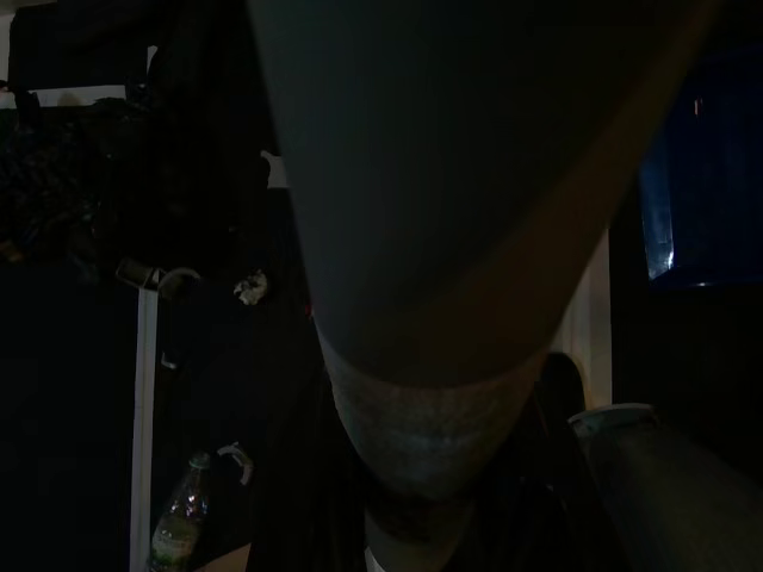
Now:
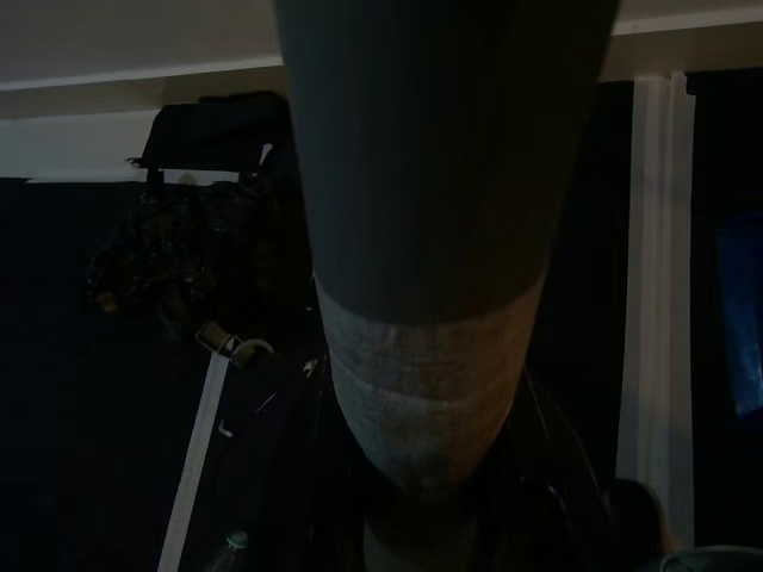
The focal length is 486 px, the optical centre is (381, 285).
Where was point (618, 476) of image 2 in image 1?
[546, 349]
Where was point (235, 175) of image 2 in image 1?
[120, 89]
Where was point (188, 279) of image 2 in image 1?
[88, 216]
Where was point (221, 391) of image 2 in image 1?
[155, 325]
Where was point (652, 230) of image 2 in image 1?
hidden
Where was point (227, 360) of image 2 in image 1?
[155, 294]
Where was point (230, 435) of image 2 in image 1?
[174, 367]
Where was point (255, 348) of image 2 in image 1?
[182, 277]
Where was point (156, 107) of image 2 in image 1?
[10, 12]
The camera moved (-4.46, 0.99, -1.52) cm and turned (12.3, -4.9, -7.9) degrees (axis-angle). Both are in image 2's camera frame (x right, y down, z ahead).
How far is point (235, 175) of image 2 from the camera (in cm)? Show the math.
In image 1: (120, 89)
Lens distortion: small
Without the rotation = (120, 89) rotated by (-12.3, 4.9, 7.9) degrees = (205, 180)
Shift in x = 205 − 235 = -30 px
Pixels from centre = 205 − 381 = -176 px
Depth = (focal length × move right − pixels from centre × move ahead) ÷ shift = (486 × (-4.46) − (-176) × (-1.52)) ÷ (-30) = (-2167.56 − 267.52) ÷ (-30) = -2435.08 ÷ (-30) = 81.2 cm
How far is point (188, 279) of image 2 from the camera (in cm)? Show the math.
In image 1: (88, 216)
Lens distortion: small
Without the rotation = (88, 216) rotated by (-12.3, 4.9, 7.9) degrees = (150, 287)
Shift in x = 150 − 188 = -38 px
Pixels from centre = 150 − 381 = -231 px
Depth = (focal length × move right − pixels from centre × move ahead) ÷ shift = (486 × (-4.46) − (-231) × (-1.52)) ÷ (-38) = (-2167.56 − 351.12) ÷ (-38) = -2518.68 ÷ (-38) = 66.3 cm
